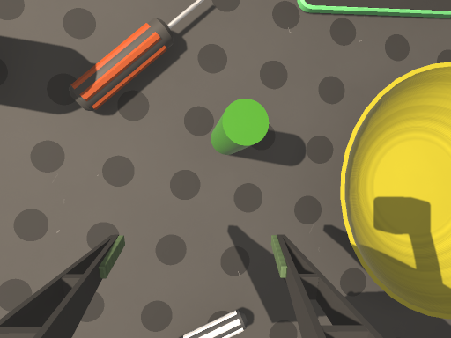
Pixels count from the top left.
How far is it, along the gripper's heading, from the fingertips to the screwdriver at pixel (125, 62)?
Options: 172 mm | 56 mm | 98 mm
98 mm
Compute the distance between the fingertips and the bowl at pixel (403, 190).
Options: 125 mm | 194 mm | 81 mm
194 mm
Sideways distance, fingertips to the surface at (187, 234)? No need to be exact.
left 16 mm
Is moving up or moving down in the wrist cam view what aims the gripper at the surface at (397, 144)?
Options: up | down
up
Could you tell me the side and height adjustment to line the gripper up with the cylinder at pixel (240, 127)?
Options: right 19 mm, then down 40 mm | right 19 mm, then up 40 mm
right 19 mm, then up 40 mm
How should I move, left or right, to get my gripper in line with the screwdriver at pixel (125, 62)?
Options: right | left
left
